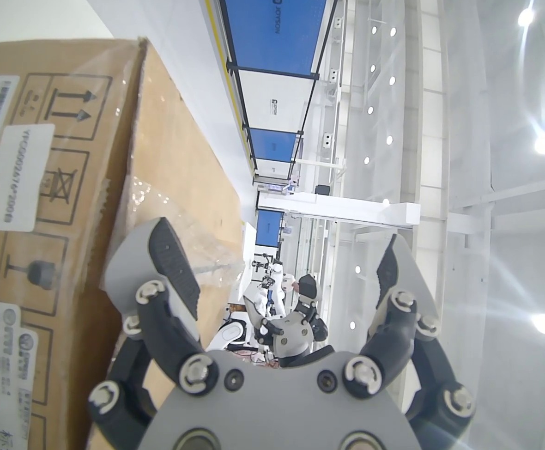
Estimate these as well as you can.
Depth comparison of point [202, 87] and point [464, 256]: the farther is point [464, 256].
Looking at point [215, 140] and point [105, 400], the one further back is point [215, 140].
The distance between the lens and point [223, 215] is 0.29 metres.
